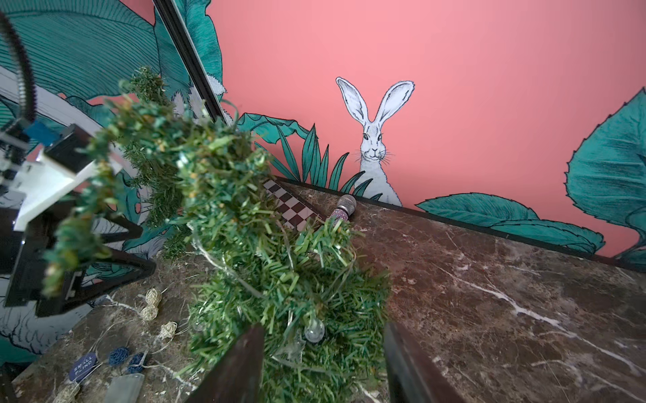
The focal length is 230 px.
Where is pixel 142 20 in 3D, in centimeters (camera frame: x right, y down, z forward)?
(-44.1, -43.3, 56.0)

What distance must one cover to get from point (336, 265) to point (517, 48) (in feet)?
1.367

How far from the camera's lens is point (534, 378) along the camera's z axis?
1.064 ft

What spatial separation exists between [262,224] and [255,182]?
0.028m

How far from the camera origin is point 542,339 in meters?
0.353

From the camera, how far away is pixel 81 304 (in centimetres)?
21.3

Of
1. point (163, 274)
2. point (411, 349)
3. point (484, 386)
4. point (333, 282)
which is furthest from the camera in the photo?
point (163, 274)

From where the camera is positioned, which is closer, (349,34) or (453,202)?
(349,34)

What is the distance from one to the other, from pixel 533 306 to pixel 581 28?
1.273ft

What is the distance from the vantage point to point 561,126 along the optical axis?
363 millimetres

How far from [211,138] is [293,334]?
0.146m

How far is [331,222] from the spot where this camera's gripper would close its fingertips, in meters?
0.079

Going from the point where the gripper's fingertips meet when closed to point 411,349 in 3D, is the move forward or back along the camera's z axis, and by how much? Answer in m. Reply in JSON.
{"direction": "back", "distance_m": 0.019}

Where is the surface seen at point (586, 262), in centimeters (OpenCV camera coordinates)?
(49.5, 9.5, 41.8)

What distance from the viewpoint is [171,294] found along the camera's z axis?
1.762 feet

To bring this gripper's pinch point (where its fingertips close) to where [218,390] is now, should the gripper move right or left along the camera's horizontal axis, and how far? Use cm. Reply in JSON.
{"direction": "left", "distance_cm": 2.8}

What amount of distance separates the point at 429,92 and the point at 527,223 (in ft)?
1.102

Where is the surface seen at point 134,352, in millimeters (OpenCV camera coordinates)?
(-377, 275, 458)

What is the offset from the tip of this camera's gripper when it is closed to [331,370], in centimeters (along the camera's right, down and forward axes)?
(0.9, 8.2, 10.1)

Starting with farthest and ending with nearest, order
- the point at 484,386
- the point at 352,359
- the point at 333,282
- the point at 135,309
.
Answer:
the point at 135,309 → the point at 484,386 → the point at 352,359 → the point at 333,282

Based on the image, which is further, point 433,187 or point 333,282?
point 433,187

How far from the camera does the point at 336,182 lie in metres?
0.703

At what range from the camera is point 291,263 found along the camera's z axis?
0.164m

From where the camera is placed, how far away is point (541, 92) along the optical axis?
1.150 ft

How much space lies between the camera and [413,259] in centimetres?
48.6

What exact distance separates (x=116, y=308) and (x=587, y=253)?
1028 millimetres

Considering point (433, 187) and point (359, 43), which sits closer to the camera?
point (359, 43)
